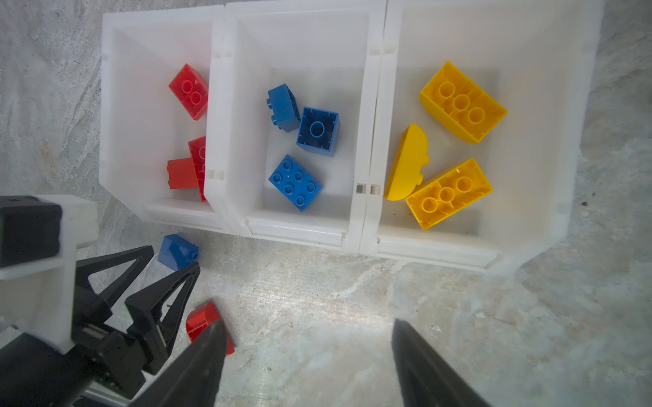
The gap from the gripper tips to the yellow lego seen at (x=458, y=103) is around 21.4 centimeters.
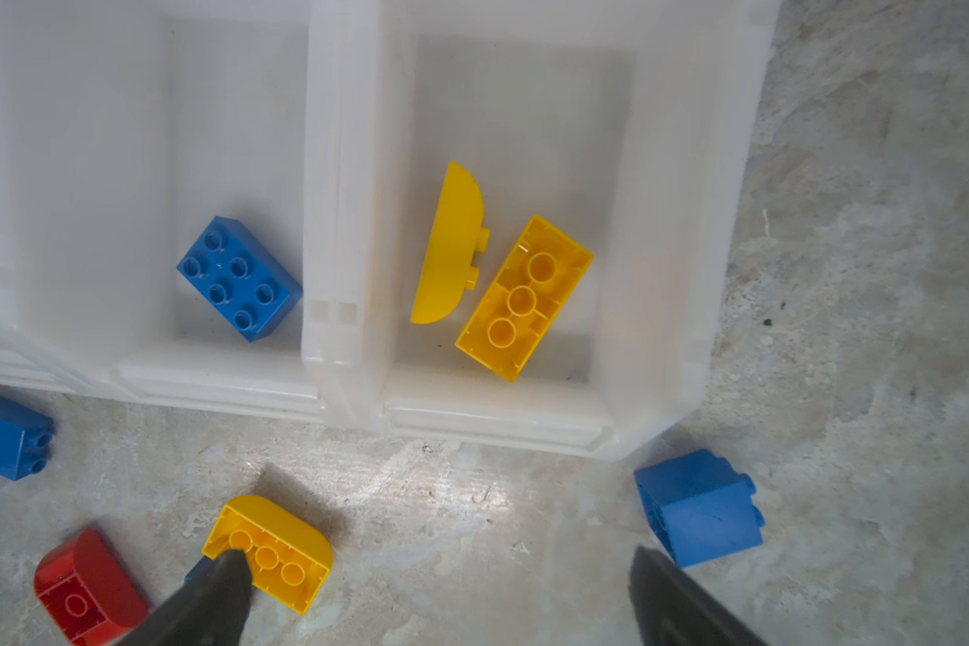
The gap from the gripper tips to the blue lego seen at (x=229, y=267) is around 16.1 centimeters.
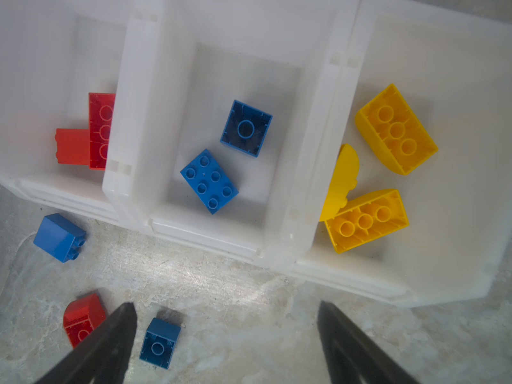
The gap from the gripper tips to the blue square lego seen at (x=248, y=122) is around 12.6 centimeters.
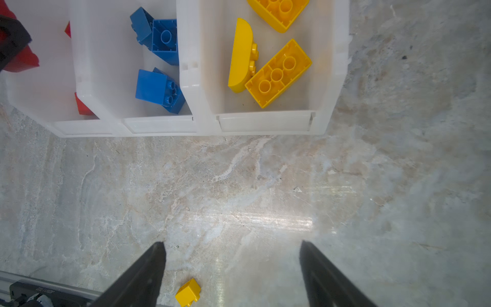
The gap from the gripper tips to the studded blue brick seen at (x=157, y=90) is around 18.4 centimeters.
